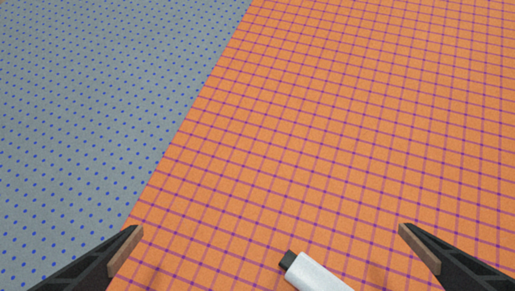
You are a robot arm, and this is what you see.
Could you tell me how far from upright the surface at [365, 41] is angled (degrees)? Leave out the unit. 90
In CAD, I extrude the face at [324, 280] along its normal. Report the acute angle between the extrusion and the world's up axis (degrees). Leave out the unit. 0
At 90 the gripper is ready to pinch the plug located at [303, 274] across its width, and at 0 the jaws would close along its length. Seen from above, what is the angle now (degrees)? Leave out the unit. 38
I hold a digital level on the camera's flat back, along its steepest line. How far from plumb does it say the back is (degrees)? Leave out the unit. 60
